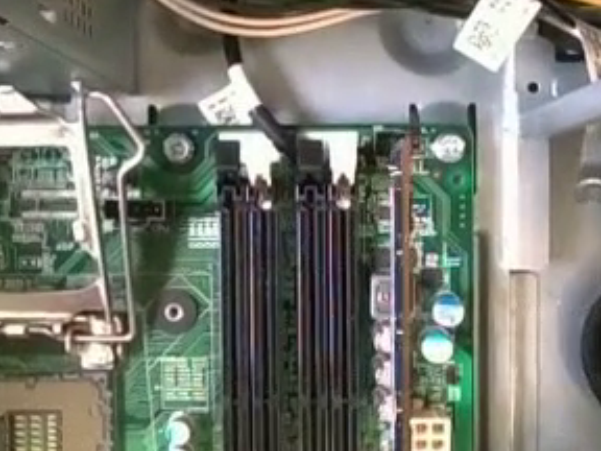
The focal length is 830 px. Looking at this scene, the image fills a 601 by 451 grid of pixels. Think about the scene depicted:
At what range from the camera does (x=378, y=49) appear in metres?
0.23

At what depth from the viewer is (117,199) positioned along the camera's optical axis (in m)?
0.21

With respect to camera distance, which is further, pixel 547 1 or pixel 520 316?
pixel 520 316

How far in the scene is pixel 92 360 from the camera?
0.731 feet

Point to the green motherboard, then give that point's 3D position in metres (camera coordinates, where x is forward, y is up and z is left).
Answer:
[165, 341], at (0.224, -0.031, 0.036)

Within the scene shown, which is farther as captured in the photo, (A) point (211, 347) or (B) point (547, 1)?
(A) point (211, 347)

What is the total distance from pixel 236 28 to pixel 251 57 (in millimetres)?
14

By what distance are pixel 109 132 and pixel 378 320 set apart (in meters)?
0.08

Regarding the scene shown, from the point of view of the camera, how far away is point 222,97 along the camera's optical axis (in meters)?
0.23

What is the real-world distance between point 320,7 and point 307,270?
0.228 ft

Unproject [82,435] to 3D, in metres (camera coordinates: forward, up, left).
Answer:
(0.224, -0.056, 0.058)

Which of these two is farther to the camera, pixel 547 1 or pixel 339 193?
pixel 339 193

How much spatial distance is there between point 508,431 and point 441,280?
51 mm

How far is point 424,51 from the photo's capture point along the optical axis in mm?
230

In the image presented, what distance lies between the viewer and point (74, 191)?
223 mm

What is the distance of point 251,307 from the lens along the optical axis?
8.56 inches

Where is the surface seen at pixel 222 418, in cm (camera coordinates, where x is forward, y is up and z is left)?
(21.9, -5.1, 2.0)

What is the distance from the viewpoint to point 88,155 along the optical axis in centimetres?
20.1
